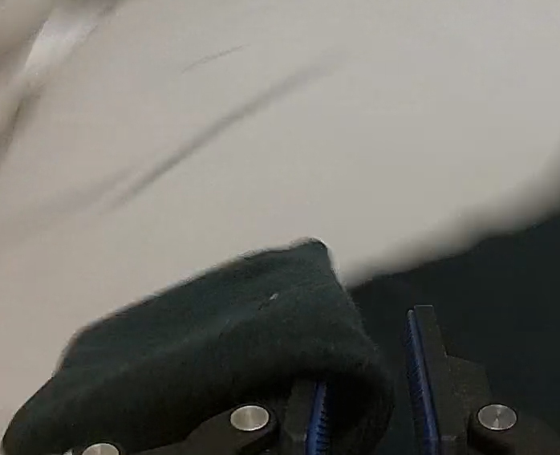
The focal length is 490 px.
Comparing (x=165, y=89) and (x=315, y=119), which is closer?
(x=315, y=119)

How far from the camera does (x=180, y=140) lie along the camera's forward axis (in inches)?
19.63

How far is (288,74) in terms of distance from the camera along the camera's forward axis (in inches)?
21.73

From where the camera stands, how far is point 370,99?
1.490ft

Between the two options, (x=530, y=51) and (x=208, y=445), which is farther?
(x=530, y=51)

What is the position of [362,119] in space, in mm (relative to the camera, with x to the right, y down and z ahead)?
(71, -95, 429)

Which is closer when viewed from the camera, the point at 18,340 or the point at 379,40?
the point at 18,340

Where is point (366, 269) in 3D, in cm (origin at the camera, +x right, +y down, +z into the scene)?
(5.1, 2.5, 29.2)

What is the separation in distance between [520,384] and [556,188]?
15.2 cm

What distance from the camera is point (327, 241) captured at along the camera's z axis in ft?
1.060

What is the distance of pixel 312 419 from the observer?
0.088 m

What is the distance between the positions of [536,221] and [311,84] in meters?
0.306

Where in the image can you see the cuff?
(225, 352)

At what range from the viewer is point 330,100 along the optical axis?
472mm

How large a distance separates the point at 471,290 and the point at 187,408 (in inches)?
7.41

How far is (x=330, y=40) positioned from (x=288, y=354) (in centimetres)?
56.5

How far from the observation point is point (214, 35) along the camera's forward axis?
76.1cm

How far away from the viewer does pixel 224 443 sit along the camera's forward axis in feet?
0.263
